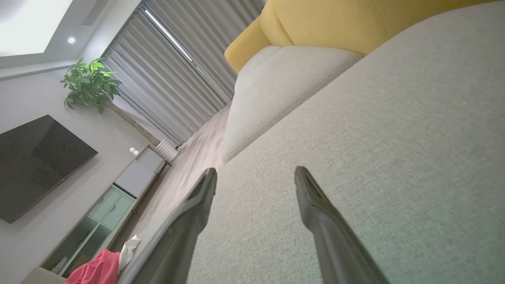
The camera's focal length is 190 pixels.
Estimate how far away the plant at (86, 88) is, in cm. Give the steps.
Real span ≈ 77.2 cm
Opposite edges: (70, 107), (105, 68)
Span in pixels = √((105 − 70)² + (107 − 68)²) = 52 px
Depth = focal length × real span / span in pixels = 190 × 77.2 / 52 = 282.1 cm
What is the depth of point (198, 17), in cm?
306.2
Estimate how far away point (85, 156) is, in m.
2.37
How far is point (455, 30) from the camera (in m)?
0.25
